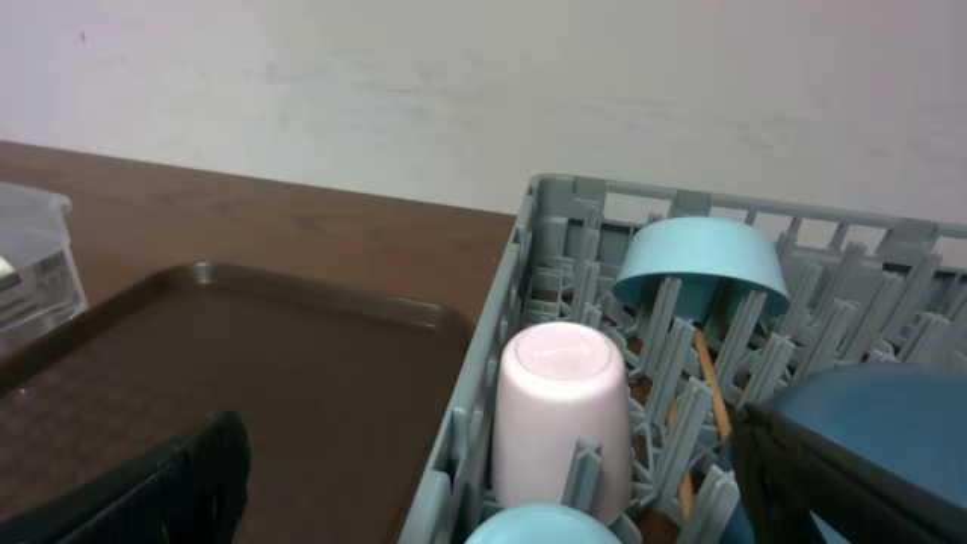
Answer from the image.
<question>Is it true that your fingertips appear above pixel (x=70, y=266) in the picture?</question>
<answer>no</answer>
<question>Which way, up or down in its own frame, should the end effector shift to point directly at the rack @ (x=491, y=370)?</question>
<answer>down</answer>
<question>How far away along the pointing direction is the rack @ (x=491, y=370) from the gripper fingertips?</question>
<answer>12.7cm</answer>
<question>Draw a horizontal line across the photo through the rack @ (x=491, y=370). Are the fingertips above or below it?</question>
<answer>below</answer>
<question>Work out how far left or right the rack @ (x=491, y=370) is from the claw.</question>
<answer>0.6cm to the right</answer>
